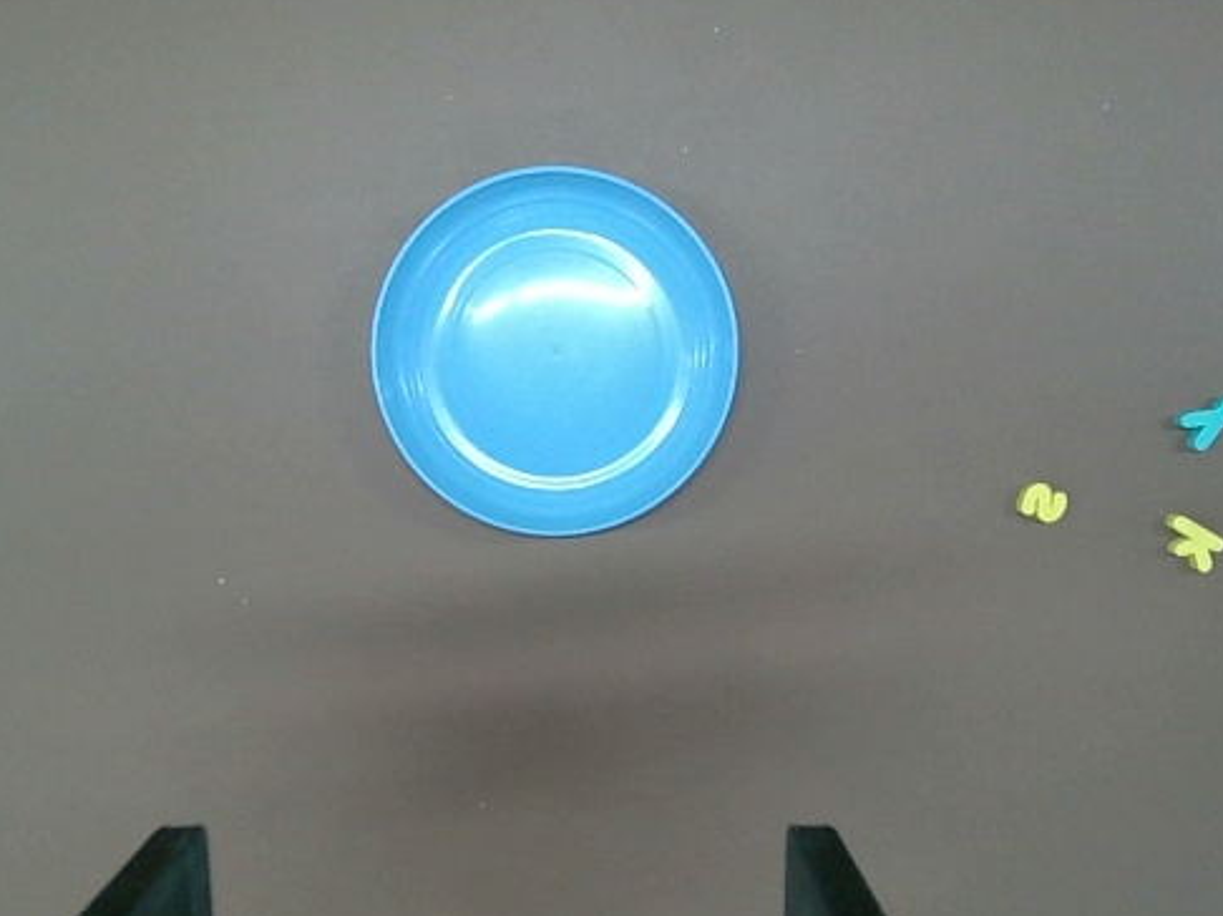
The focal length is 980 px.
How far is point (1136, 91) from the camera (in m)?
0.527
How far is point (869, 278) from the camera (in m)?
0.540
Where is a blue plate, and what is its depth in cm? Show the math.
Pixel: (557, 328)
Edge pixels: (554, 167), (554, 534)
Apparent size = 534 - 167 = 367 px
True size ~ 19.7 cm
Depth = focal length * true size / apparent size = 980 * 19.7 / 367 = 52.6 cm
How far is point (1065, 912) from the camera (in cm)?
57.6
